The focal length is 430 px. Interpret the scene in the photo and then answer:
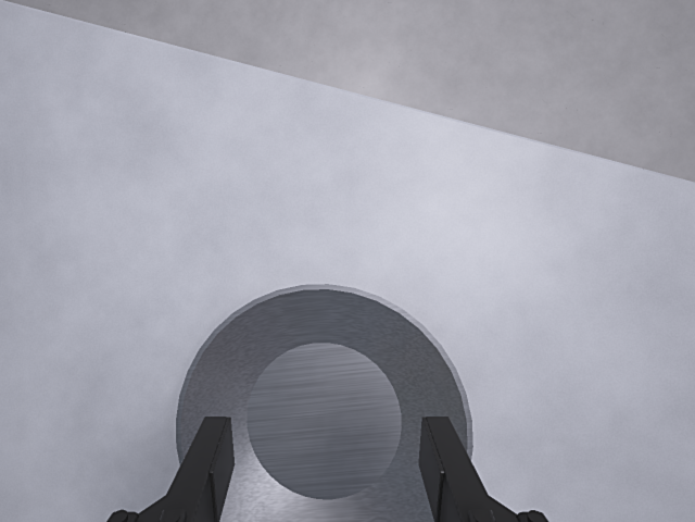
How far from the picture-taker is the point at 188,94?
0.273 meters

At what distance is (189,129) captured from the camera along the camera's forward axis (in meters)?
0.272

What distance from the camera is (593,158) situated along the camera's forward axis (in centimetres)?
26.6

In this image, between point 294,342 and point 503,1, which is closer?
point 294,342

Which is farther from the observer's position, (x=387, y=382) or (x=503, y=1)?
(x=503, y=1)

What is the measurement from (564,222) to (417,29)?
0.778 m

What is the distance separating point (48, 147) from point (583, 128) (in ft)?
3.031

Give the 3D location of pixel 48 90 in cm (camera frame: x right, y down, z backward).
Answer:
(-20.0, -11.4, -27.5)

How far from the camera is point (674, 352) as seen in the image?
0.860ft

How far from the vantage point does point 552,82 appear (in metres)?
0.888

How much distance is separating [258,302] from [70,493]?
18.3 cm

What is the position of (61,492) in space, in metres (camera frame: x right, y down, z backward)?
(-0.186, 0.150, -0.268)

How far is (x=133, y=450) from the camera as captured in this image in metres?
0.267

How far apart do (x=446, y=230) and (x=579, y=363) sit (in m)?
0.111

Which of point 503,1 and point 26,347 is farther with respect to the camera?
point 503,1

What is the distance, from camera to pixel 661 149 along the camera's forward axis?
0.880 m

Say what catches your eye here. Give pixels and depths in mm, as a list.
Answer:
- plate [323,406]: 261 mm

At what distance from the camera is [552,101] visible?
2.911 feet
